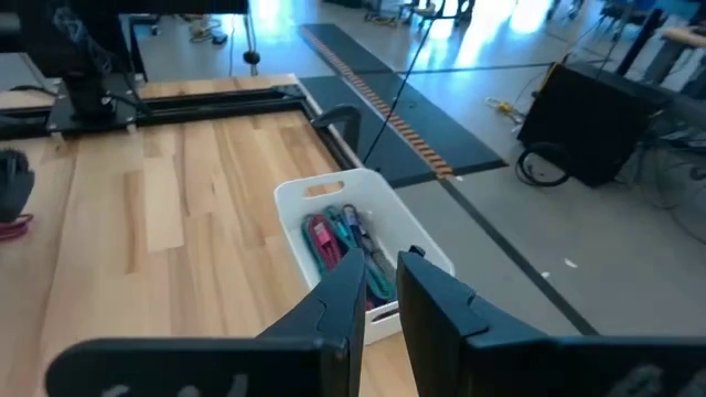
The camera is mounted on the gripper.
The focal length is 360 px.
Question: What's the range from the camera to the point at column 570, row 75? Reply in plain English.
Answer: The camera is 205 centimeters from the point at column 570, row 75.

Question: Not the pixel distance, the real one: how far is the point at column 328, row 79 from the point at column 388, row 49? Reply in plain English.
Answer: I get 107 centimeters.

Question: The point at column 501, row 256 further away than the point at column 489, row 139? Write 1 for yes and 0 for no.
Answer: 0

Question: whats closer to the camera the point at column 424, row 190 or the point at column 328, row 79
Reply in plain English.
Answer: That would be the point at column 424, row 190.

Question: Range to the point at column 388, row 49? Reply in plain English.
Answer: Maybe 353 centimeters.

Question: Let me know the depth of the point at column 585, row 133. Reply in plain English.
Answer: It's 206 centimeters away.

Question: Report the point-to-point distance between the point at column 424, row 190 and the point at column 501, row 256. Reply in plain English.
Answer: I get 51 centimeters.

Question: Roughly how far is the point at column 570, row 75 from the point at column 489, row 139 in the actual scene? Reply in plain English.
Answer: Roughly 58 centimeters in a straight line.

